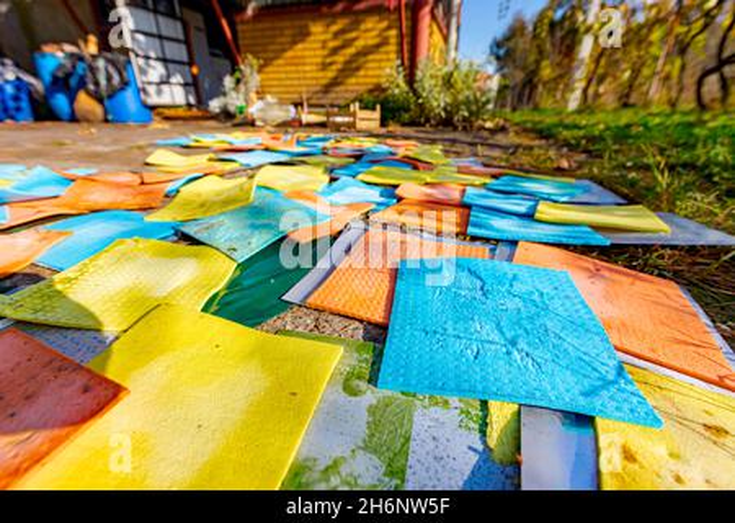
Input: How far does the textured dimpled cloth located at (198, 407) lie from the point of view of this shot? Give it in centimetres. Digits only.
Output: 22.2
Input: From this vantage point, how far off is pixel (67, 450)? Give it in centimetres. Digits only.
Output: 21.0
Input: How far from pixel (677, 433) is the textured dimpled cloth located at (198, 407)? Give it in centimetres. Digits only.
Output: 27.6
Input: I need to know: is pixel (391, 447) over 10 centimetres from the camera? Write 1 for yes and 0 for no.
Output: 1
